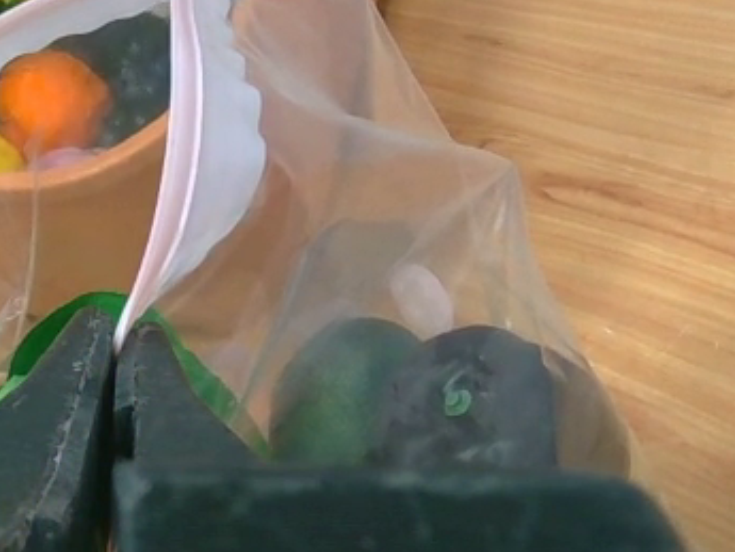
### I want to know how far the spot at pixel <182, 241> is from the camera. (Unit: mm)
143 mm

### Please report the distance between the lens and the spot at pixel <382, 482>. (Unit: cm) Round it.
3 cm

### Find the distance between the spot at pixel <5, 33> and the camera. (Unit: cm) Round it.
19 cm

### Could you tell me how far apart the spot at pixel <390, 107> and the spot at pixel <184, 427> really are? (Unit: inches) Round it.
5 in

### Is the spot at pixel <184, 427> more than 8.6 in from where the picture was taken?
no

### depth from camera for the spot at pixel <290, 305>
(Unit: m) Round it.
0.19 m

